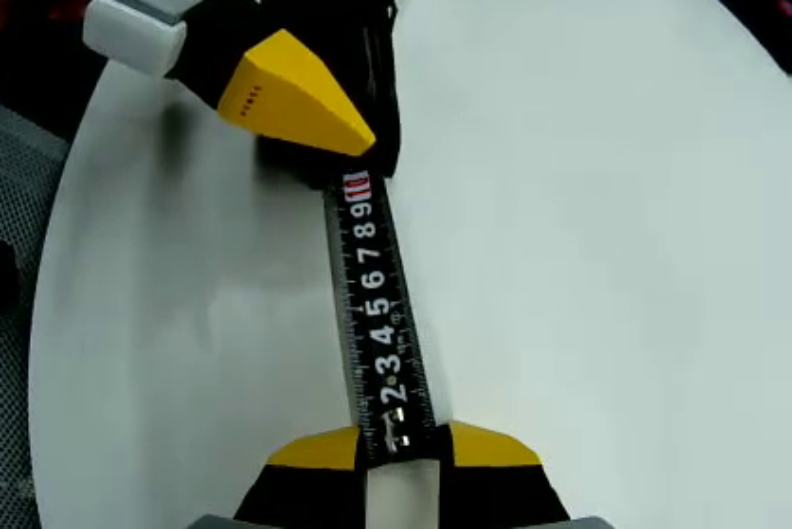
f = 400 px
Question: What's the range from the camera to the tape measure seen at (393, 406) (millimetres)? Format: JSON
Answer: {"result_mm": 110}

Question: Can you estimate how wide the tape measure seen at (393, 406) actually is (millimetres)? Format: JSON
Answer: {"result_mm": 23}

